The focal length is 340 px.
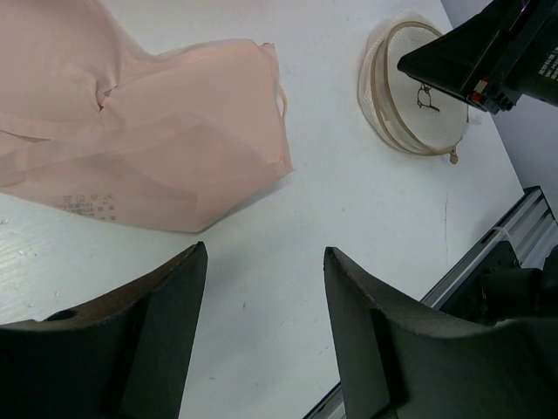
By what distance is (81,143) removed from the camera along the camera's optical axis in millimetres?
241

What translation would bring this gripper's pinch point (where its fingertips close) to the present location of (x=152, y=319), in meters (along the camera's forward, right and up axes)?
(-0.060, -0.027, -0.010)

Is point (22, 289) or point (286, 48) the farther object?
point (286, 48)

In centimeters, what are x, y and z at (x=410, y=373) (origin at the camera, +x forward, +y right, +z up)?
(5.6, 2.2, -2.7)

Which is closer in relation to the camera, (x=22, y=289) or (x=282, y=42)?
(x=22, y=289)

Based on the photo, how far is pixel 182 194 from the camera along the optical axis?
247 mm

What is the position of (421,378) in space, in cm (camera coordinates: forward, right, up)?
(5.5, 2.3, -2.7)

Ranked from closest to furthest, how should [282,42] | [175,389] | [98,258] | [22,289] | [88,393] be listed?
[88,393]
[175,389]
[22,289]
[98,258]
[282,42]

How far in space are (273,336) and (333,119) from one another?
23.7cm

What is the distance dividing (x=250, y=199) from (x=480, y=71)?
0.22 m

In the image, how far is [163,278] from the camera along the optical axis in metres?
0.10

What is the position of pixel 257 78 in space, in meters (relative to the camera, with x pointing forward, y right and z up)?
(0.282, -0.017, 0.110)

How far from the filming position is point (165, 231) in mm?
261

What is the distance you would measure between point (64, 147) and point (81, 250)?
0.07m

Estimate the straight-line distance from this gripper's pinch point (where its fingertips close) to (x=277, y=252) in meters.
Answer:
0.16

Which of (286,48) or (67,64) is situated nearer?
(67,64)

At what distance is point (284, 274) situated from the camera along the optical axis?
0.31 meters

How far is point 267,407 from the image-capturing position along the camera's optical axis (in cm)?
27.4

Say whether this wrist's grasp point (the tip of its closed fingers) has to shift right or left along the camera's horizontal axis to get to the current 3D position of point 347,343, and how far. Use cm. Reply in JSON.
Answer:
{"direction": "right", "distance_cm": 2.7}

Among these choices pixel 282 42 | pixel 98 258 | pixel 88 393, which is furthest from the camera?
pixel 282 42

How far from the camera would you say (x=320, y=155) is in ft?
1.18

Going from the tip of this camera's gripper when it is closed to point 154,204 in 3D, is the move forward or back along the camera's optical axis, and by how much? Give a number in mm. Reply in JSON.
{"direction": "forward", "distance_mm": 101}

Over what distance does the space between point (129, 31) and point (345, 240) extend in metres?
0.27

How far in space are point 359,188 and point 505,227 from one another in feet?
0.99

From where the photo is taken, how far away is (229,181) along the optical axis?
0.25m

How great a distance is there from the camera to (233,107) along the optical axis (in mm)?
273

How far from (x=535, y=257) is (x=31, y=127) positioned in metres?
0.69
